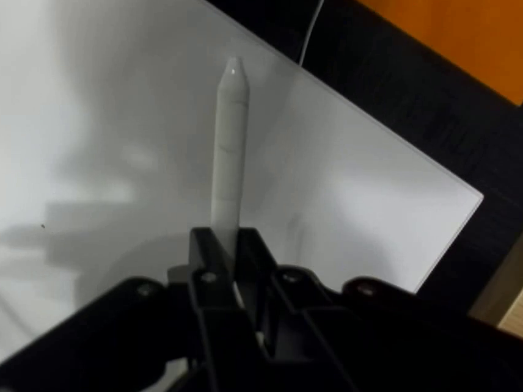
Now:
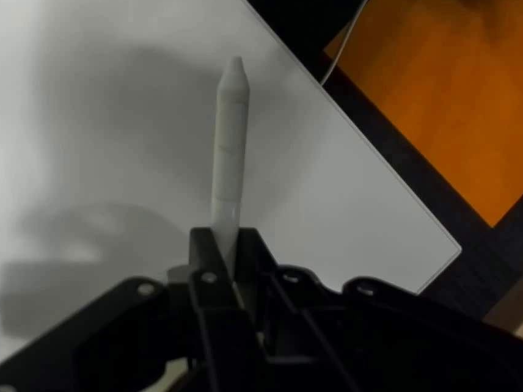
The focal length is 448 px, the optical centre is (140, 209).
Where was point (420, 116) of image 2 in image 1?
[427, 12]
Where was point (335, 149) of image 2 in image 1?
[349, 138]
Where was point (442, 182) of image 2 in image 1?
[461, 74]
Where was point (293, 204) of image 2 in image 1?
[321, 196]
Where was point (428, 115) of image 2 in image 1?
[435, 8]
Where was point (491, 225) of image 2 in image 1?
[520, 103]
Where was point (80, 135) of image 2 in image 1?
[122, 187]
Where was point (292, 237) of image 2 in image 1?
[326, 224]
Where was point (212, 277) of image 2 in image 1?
on the gripper
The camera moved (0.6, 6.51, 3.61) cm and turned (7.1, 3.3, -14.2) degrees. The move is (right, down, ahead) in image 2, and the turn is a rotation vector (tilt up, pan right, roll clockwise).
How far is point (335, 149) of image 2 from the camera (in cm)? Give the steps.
Match in image 1: (349, 138)
Lens distortion: small
With the camera's turn undone = (349, 138) rotated by (-7.1, -3.3, 14.2) degrees = (322, 243)
Parallax in y = 243 - 149 = 94 px
Pixels from centre = 243 - 209 = 34 px
Depth = (focal length · move down - pixels from centre · move ahead) / parallax = (448 · 6.51 - 34 · 3.61) / 94 = (2916.48 - 122.74) / 94 = 2793.74 / 94 = 29.7 cm
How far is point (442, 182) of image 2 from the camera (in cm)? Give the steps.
Match in image 1: (461, 74)
Lens distortion: small
With the camera's turn undone = (461, 74) rotated by (-7.1, -3.3, 14.2) degrees = (433, 210)
Parallax in y = 210 - 182 = 28 px
Pixels from centre = 210 - 209 = 1 px
Depth = (focal length · move down - pixels from centre · move ahead) / parallax = (448 · 6.51 - 1 · 3.61) / 28 = (2916.48 - 3.61) / 28 = 2912.87 / 28 = 104.0 cm
